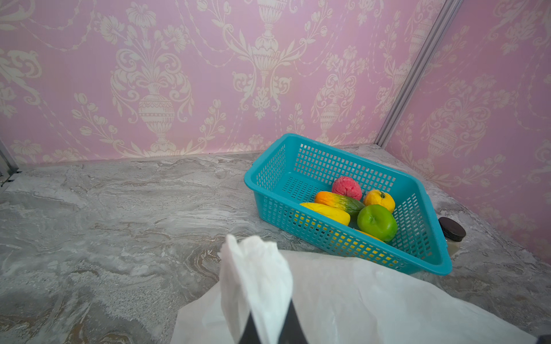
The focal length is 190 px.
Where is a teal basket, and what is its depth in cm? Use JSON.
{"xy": [299, 166], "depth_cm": 56.2}
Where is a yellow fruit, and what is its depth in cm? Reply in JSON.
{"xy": [376, 197], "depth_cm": 45.9}
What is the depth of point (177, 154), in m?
0.585
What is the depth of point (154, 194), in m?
0.432
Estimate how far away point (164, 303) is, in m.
0.278
